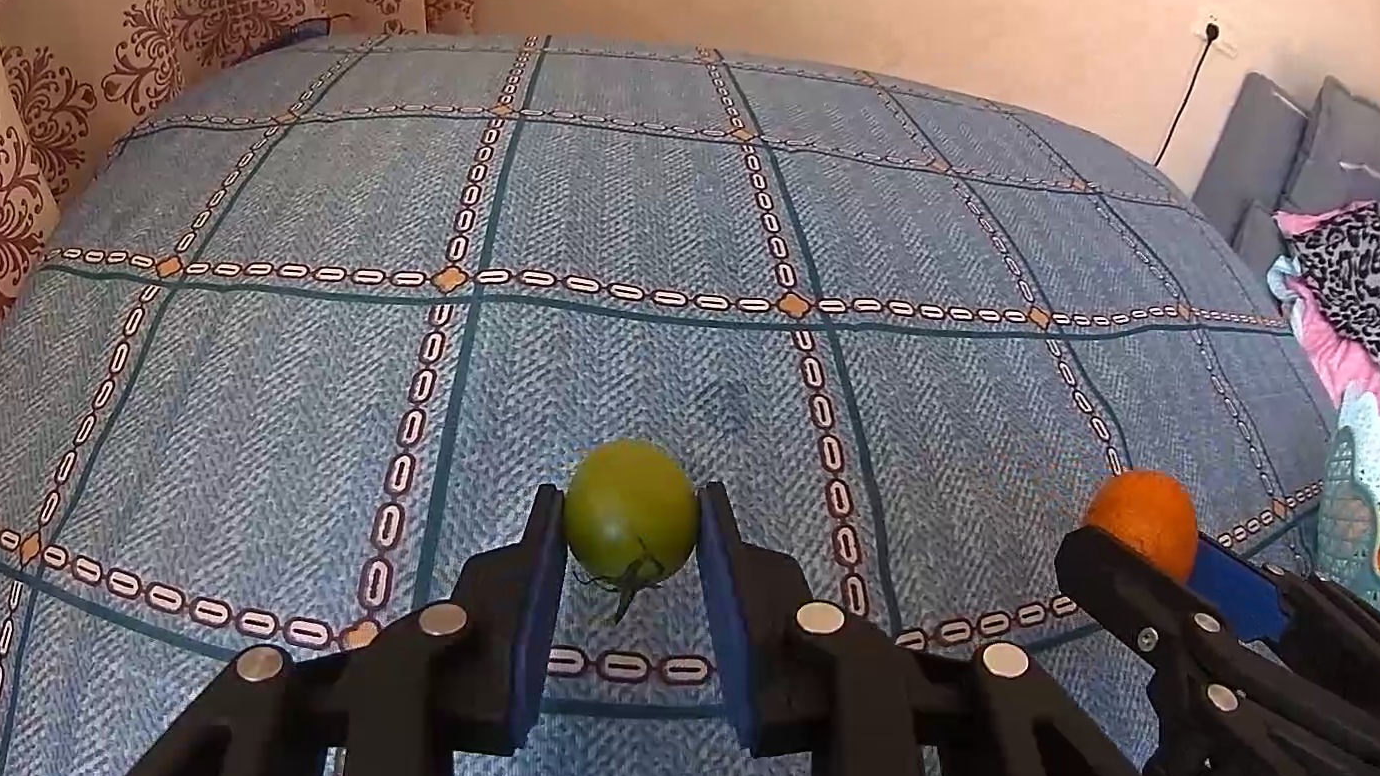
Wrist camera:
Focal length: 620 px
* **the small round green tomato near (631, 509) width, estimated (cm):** 2.6
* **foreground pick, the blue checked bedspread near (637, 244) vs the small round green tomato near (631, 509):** small round green tomato
